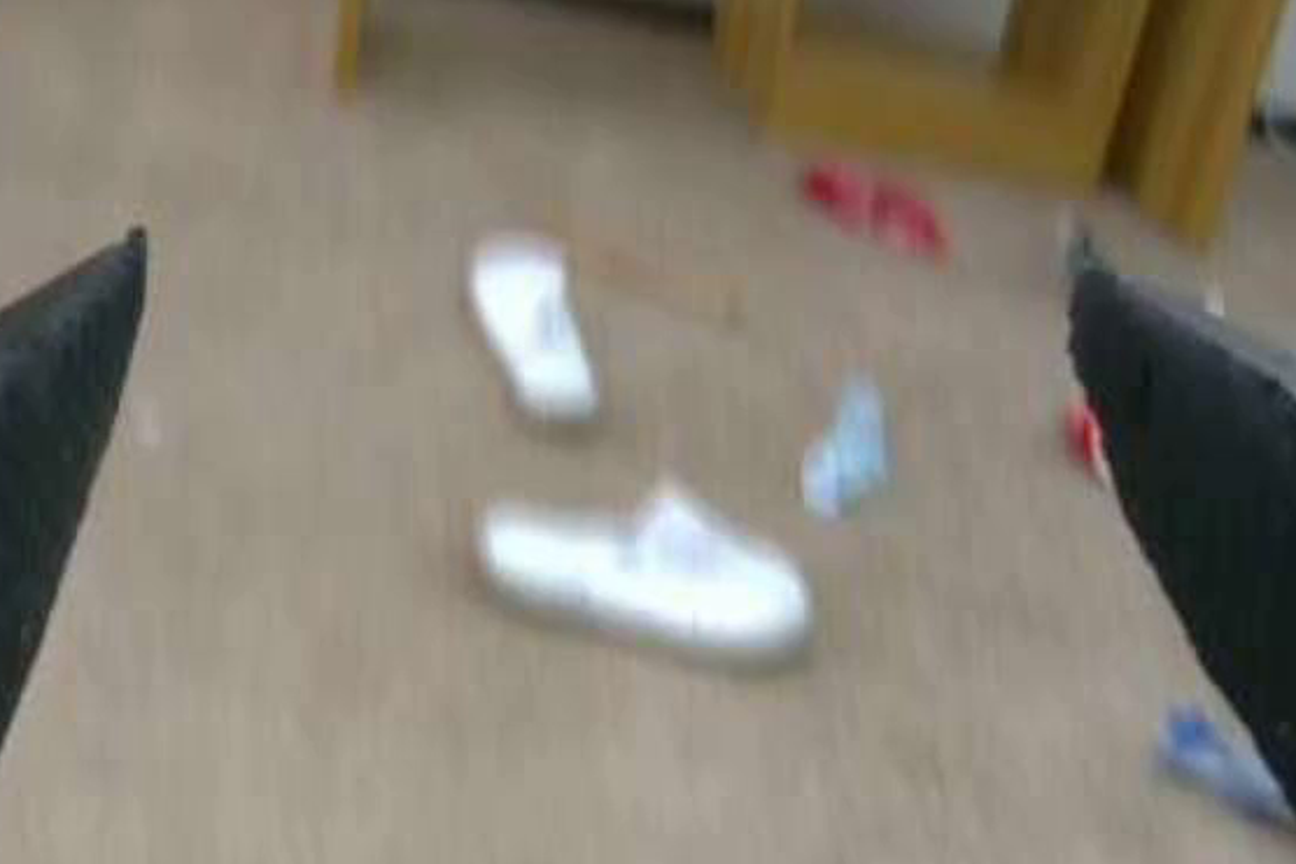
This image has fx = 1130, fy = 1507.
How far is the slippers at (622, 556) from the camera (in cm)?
87.9
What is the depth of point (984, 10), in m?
2.25
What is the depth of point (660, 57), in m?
2.02
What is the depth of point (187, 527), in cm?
86.5
